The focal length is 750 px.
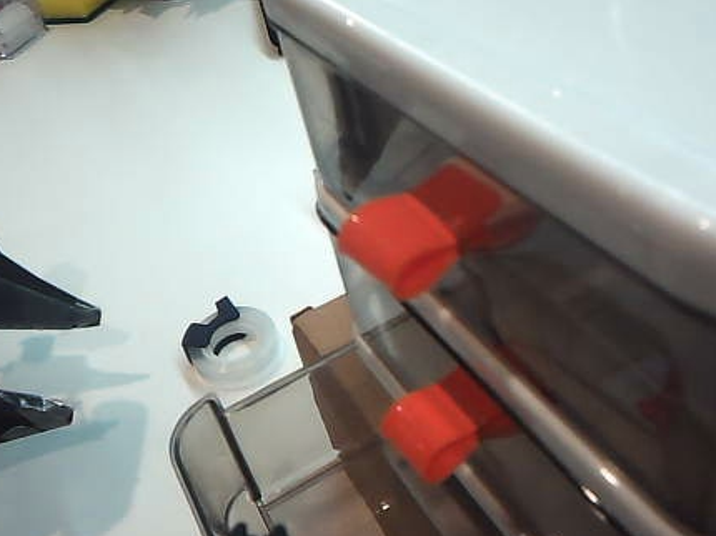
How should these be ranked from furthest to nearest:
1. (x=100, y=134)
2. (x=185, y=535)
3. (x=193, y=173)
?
(x=100, y=134) > (x=193, y=173) > (x=185, y=535)

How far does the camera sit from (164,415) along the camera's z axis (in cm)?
39.6

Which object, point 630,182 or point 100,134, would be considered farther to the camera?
point 100,134

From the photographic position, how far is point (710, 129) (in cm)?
8.0

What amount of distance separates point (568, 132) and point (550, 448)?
0.056m

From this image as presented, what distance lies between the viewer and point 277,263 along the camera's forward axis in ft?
1.557

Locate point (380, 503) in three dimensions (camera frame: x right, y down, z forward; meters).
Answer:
(0.009, 0.097, 0.314)

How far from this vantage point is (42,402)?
0.356 m

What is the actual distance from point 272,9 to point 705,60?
0.082 metres

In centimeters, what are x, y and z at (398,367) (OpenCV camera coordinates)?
(1.0, 2.5, 19.1)

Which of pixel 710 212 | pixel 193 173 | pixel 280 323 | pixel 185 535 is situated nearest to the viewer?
pixel 710 212

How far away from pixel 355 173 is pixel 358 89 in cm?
2.7

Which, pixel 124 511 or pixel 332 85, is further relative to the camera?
pixel 124 511

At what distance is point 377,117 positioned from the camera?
0.126 m

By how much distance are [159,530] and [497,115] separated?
0.306 meters

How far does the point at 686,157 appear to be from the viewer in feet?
0.252

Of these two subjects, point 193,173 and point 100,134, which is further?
point 100,134

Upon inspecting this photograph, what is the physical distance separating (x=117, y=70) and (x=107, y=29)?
12.7 centimetres

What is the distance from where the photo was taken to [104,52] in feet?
2.647

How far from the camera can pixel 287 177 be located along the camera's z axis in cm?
54.9

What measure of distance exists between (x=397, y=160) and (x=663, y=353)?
57mm

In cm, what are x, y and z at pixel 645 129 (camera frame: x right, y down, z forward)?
(3.1, -1.5, 8.2)

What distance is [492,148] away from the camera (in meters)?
0.095
